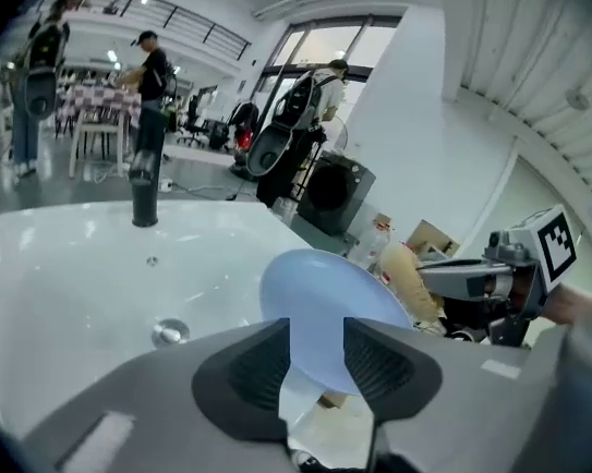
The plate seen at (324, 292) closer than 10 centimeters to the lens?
no
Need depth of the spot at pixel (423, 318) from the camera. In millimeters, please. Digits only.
145
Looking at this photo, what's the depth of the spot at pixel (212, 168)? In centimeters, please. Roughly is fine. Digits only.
227
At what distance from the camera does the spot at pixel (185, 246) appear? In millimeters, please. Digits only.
239
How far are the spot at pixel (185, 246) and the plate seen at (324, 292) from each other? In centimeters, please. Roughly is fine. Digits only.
23
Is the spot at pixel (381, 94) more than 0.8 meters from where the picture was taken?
yes
